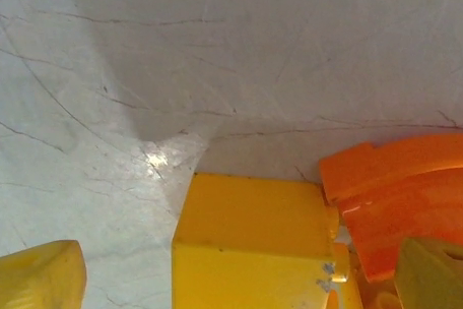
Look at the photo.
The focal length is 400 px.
Prompt: If the column index for the orange arch were accidentally copied from the yellow brick near (253,272), would it be too small or too large, with columns numbered left to right?
Response: Too small.

Prompt: Which vertical line of a 3x3 composition grid lies farther from the orange arch: left or right?
Response: Left.

